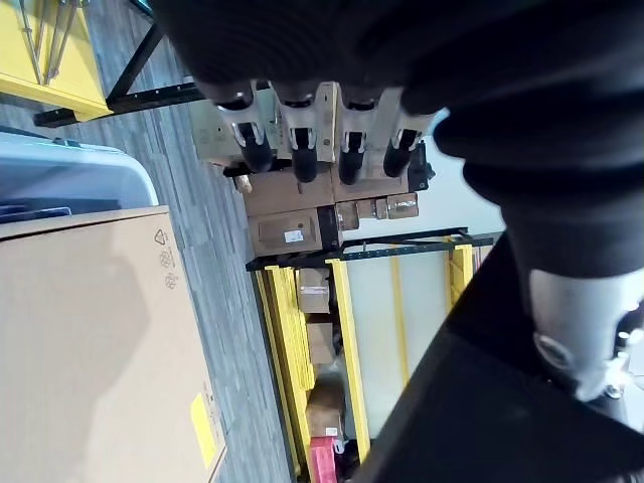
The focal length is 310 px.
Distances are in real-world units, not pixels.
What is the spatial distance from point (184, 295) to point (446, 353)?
381 millimetres

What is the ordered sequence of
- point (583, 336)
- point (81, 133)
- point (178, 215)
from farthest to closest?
point (178, 215), point (81, 133), point (583, 336)

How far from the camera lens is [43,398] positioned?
227 millimetres

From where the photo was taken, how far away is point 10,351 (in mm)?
207

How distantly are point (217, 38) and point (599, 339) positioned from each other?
12.0cm

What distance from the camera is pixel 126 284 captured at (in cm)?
31.8

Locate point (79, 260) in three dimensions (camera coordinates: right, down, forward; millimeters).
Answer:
(-210, 1, 266)

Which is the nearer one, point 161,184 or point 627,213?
point 627,213

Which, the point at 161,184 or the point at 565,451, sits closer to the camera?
the point at 565,451

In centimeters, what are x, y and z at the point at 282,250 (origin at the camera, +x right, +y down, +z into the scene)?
(-24.0, -4.7, 162.6)

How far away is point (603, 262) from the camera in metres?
0.067

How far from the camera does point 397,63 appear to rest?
0.205 feet

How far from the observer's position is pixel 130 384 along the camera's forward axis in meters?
0.312

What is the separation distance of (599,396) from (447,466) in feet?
0.181

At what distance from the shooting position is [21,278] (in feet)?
0.715

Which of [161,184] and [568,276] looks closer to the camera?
[568,276]

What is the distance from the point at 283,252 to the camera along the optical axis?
1.630 meters

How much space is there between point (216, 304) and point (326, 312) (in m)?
0.527

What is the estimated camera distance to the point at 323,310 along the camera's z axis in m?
1.560

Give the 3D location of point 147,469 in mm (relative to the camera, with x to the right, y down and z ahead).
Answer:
(-187, 218, 325)

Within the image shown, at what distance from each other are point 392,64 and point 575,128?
1.37 inches

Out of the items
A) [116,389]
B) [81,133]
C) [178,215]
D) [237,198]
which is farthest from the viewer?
[237,198]

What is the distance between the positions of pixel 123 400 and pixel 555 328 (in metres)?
0.355
